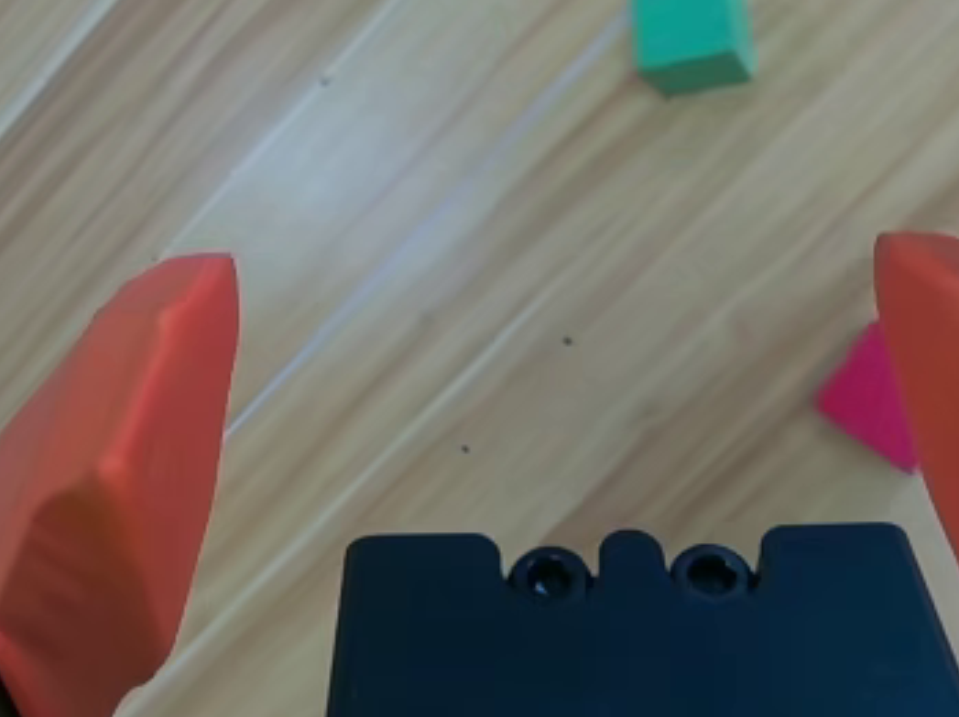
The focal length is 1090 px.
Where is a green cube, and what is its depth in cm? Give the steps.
Position in the image: (688, 26)
Opposite edges: (632, 40), (748, 17)
Size in the image = sqrt((748 - 632)^2 + (40 - 17)^2) = 118 px
Real size: about 4.7 cm
Depth = focal length * real size / size in the image = 1090 * 4.7 / 118 = 43.4 cm
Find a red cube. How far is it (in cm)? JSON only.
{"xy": [866, 396], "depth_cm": 37.9}
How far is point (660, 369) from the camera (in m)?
0.453
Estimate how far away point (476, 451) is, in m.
0.479
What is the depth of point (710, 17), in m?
0.428
